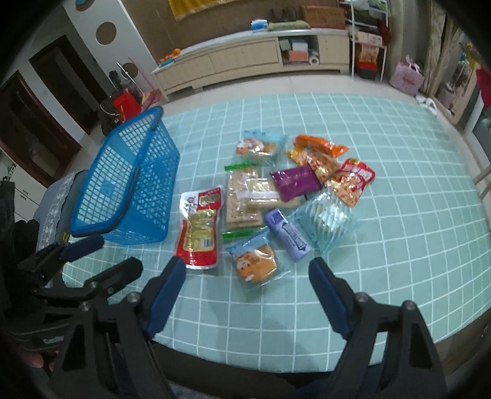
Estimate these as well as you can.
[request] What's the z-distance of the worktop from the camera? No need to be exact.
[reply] 0.24 meters.
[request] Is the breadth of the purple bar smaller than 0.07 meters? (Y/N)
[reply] Y.
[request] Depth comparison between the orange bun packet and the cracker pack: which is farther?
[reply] The cracker pack.
